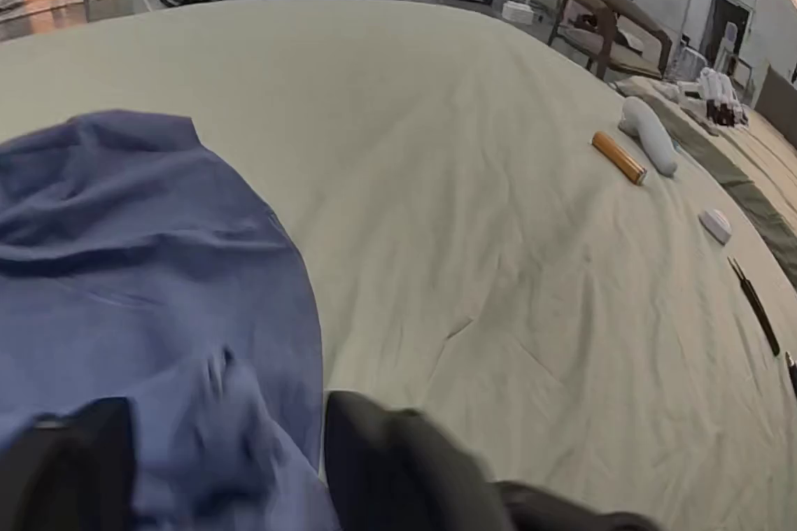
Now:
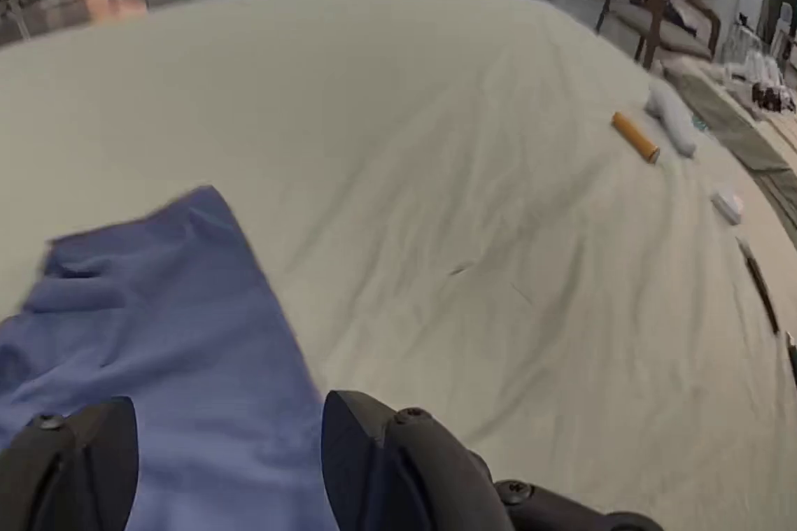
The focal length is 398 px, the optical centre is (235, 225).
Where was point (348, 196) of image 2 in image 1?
[311, 234]
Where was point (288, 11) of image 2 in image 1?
[234, 23]
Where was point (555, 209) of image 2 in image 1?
[554, 242]
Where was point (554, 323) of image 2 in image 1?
[572, 383]
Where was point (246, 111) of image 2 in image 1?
hidden
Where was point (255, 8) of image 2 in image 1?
[199, 20]
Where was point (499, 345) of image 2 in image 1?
[515, 421]
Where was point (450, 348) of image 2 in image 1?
[458, 433]
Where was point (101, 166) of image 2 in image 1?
hidden
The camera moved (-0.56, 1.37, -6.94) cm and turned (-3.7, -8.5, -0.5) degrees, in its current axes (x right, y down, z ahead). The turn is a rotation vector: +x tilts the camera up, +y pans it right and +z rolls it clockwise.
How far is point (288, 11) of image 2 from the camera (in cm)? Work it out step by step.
In image 1: (234, 23)
Lens distortion: too large to triangulate
Depth ≈ 64.0 cm
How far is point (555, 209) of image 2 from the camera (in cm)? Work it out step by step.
In image 1: (554, 242)
Lens distortion: too large to triangulate
Depth ≈ 25.4 cm
